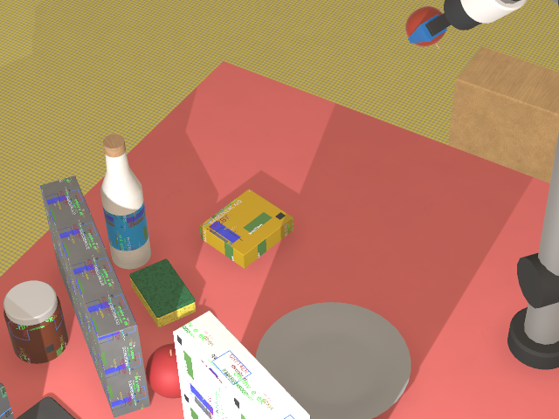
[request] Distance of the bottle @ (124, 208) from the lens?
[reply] 1.69 metres
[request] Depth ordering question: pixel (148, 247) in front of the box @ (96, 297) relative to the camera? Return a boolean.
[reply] false
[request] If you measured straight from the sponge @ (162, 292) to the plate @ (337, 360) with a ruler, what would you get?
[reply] 0.27 metres
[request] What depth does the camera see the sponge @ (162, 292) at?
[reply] 1.71 metres
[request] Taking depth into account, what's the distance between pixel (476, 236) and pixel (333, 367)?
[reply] 0.34 metres
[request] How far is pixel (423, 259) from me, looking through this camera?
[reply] 1.79 metres
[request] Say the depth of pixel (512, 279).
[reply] 1.76 metres
